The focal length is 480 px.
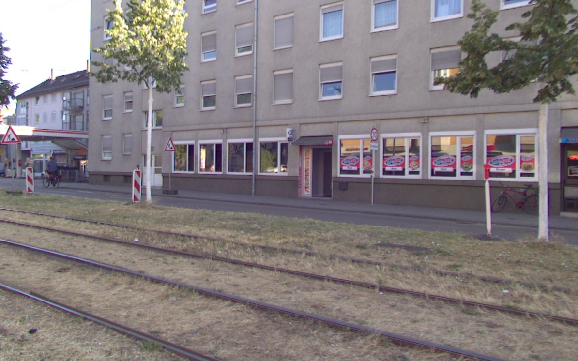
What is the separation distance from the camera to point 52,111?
63187mm

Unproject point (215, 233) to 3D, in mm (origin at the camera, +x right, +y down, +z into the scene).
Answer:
(-1477, 1046, 9634)

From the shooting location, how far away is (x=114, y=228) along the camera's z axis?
33.5 ft

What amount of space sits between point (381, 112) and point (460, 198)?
458 centimetres

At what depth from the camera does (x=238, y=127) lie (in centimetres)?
2552

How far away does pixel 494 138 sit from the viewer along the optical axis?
22.9 m

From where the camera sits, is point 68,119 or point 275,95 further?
point 68,119

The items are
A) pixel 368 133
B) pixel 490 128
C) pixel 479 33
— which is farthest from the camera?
pixel 368 133

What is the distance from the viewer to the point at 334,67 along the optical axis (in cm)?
2254

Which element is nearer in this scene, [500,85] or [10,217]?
[500,85]

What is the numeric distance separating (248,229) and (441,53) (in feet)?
44.6

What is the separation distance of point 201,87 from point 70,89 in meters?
41.3

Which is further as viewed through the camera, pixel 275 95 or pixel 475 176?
pixel 275 95

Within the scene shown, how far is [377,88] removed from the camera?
77.7 feet

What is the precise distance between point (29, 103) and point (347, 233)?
70715mm

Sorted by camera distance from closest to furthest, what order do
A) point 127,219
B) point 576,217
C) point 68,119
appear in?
point 127,219, point 576,217, point 68,119

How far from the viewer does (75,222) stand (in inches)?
421

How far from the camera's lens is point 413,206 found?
1950cm

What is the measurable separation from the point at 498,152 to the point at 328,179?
7.89m

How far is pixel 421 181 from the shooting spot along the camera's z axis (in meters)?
20.5

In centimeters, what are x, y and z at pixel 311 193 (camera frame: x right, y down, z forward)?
(101, 62, 2346)

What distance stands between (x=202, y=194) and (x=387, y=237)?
1544 centimetres

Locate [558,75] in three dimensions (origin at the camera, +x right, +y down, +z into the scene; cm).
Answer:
(421, -163, 824)
